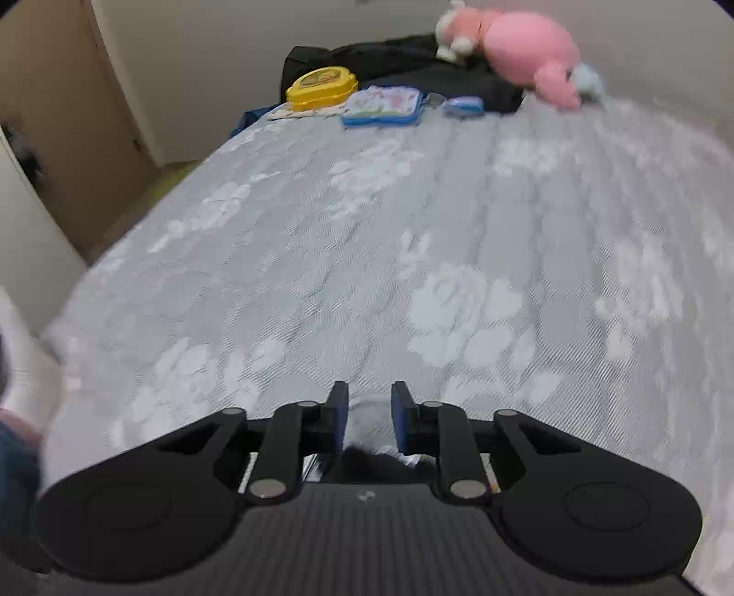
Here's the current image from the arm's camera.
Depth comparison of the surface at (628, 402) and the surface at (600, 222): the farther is the surface at (600, 222).
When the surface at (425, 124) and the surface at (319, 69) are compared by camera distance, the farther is the surface at (319, 69).
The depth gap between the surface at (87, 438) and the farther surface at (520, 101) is twelve inches.
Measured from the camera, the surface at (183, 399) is eleven inches away.
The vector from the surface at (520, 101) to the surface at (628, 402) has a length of twenty-five inches.
